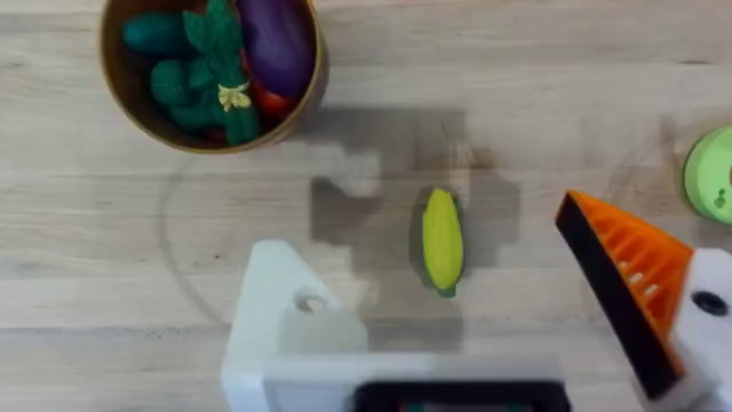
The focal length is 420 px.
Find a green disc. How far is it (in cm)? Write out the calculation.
Position in the image: (707, 169)
Edges: (707, 135), (707, 216)
Size in the image = 216 - 135 = 81 px
Physical size ≈ 7.2 cm
Depth = focal length · physical size / size in the image = 420 · 7.2 / 81 = 37.3 cm
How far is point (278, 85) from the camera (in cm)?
29.1
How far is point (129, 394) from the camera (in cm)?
36.5
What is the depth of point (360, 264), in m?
0.370
